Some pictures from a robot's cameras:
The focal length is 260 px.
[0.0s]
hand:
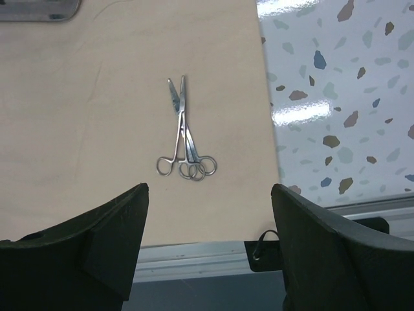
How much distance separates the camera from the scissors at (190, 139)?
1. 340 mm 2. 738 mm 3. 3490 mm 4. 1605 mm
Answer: 1
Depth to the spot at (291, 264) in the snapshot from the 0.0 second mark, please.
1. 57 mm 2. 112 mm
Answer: 2
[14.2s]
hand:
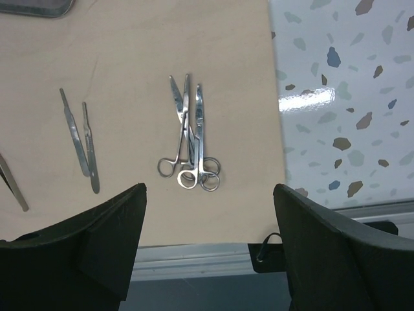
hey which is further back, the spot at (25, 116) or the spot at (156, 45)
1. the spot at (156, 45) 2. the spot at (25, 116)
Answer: 2
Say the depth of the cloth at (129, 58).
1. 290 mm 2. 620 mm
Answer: 1
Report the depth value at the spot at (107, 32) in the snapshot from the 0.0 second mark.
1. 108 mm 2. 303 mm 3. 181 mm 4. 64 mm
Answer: 2
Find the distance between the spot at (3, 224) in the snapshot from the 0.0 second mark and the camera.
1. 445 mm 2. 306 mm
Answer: 1
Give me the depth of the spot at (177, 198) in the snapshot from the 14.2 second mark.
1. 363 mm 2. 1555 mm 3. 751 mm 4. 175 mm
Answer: 1
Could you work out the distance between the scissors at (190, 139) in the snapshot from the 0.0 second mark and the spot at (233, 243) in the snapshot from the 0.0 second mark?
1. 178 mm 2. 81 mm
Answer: 1
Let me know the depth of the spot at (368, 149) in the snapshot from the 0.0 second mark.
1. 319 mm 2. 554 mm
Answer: 1
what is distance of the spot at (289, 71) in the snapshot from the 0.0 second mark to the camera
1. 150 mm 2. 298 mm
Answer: 2
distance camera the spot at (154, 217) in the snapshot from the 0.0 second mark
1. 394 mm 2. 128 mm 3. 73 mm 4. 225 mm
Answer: 1
